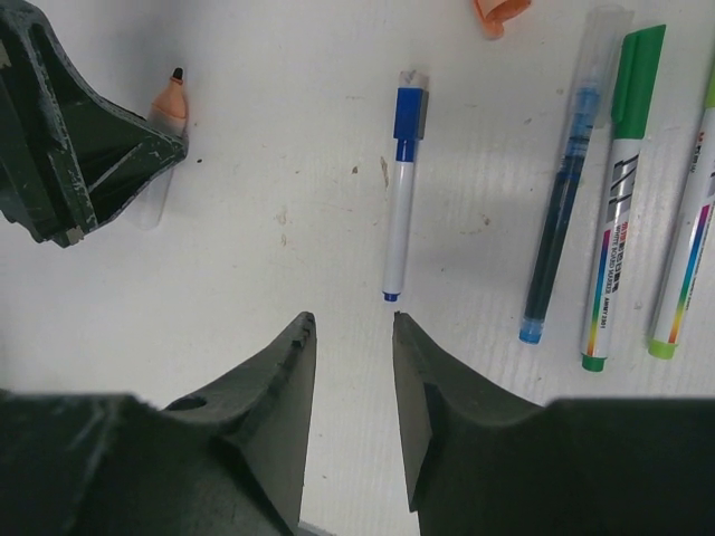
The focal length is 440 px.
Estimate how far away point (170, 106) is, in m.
0.260
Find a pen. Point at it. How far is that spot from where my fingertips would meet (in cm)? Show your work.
Where the fingertips would meet: pixel (355, 322), depth ≈ 14.9 cm
Pen: pixel (639, 56), depth ≈ 16.3 cm
Ahead = object depth − fingertip depth = 16.3 − 14.9 = 1.4 cm
Right of the fingertips ≈ 10.7 cm
Down from the fingertips ≈ -9.9 cm
Total distance = √(ahead² + right² + down²) = √(1.4² + 10.7² + (-9.9)²) = 14.6 cm
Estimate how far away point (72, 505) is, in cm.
2.9
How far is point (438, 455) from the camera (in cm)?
6.7
